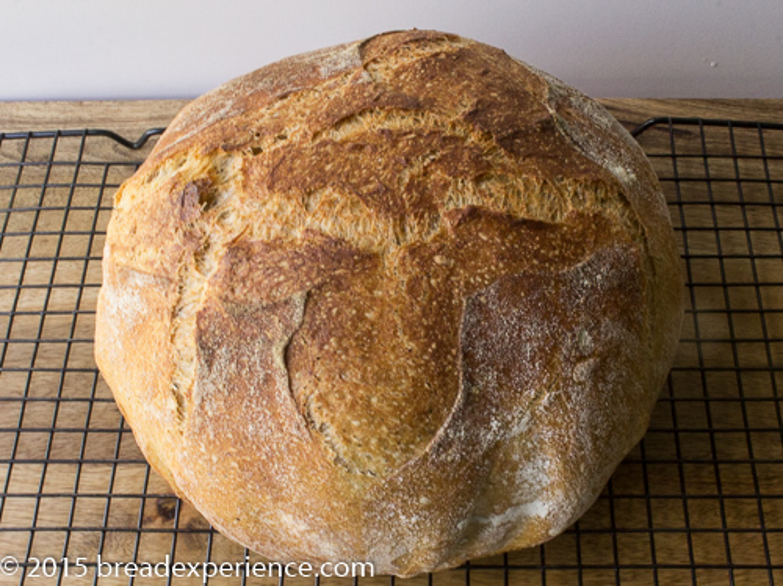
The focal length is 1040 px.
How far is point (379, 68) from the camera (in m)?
0.471
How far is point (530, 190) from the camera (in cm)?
43.9
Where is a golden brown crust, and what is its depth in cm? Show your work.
Position in the image: (392, 304)
Endpoints: (96, 347), (678, 267)
Apparent size = sqrt((678 - 96)**2 + (347 - 267)**2) = 587 px
Actual size ~ 24.5 cm
Distance = focal length * actual size / apparent size = 1040 * 24.5 / 587 = 43.4 cm
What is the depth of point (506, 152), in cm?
44.3
